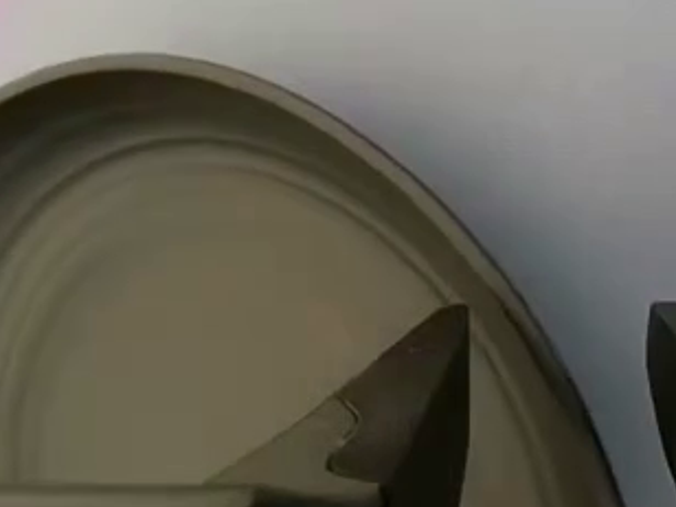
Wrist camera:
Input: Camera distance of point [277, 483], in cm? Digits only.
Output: 5.8
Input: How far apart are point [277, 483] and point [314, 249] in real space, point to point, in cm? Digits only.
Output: 8.0
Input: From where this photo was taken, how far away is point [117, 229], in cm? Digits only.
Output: 16.3
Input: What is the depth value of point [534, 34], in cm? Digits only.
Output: 10.8
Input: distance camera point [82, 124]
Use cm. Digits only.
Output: 15.6
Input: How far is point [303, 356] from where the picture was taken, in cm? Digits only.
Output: 14.0
